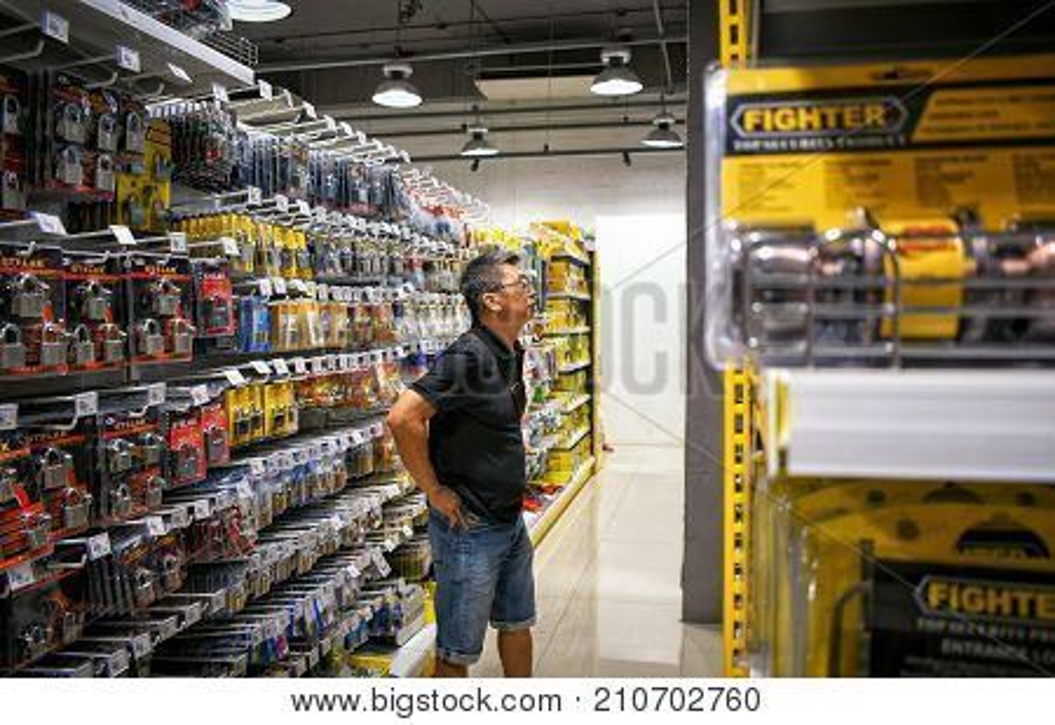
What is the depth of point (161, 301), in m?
2.457
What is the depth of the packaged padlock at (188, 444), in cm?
260.0
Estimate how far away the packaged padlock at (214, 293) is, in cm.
273.2
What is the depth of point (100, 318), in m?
2.229
